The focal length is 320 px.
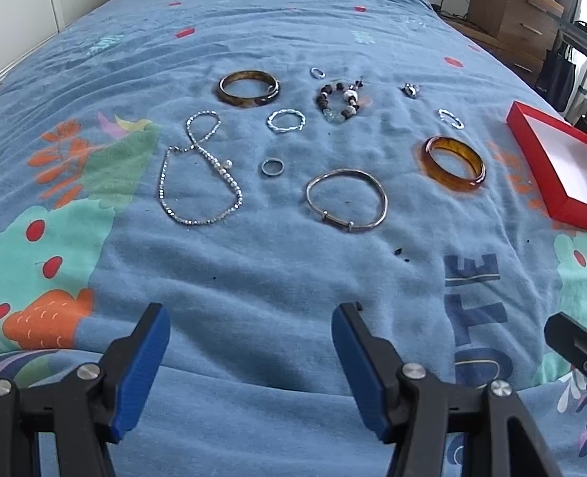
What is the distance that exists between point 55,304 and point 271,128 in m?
0.26

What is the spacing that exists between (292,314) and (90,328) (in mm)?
134

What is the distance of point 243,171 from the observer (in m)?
0.28

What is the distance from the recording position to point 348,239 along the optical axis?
239mm

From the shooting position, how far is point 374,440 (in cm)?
15.9

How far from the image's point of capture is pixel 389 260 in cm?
22.9

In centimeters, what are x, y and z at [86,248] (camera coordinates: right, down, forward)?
(-16.0, 1.0, 21.1)

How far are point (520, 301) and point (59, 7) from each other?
5.940 feet

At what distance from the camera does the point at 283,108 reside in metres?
0.34

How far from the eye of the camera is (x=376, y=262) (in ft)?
0.74

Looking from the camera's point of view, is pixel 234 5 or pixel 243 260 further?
pixel 234 5

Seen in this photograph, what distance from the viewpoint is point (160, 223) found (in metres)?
0.23

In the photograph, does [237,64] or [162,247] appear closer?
[162,247]

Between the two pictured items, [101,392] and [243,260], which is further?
[243,260]

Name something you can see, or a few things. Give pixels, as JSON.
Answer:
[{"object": "necklace", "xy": [199, 176]}]

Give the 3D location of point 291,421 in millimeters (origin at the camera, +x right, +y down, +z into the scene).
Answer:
(2, 106, 164)

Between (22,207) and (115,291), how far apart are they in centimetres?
16.2

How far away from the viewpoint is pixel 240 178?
0.27 meters
